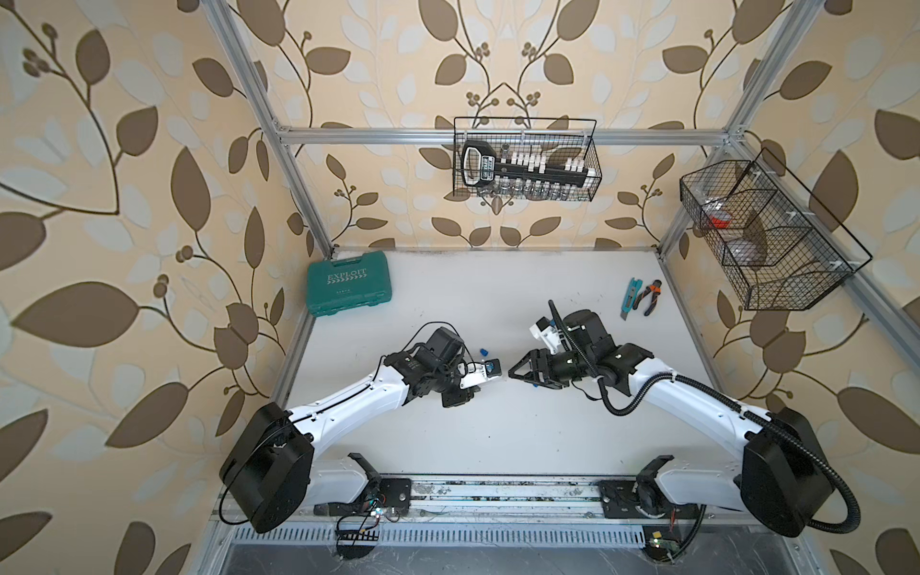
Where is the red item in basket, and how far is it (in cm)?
(718, 219), 82.1 cm
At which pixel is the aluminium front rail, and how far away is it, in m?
(442, 499), 0.766 m
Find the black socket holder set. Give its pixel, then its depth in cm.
(480, 162), 85.1 cm
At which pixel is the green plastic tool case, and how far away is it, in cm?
(338, 283), 107.4 cm
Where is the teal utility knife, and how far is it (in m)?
(629, 296), 1.093 m
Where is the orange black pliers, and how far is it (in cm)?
(654, 290), 109.9 cm
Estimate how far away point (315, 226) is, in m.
1.158
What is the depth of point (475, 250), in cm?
126.4
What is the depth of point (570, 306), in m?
1.086
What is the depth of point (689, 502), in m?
0.596
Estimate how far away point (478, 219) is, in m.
1.169
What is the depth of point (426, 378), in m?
0.608
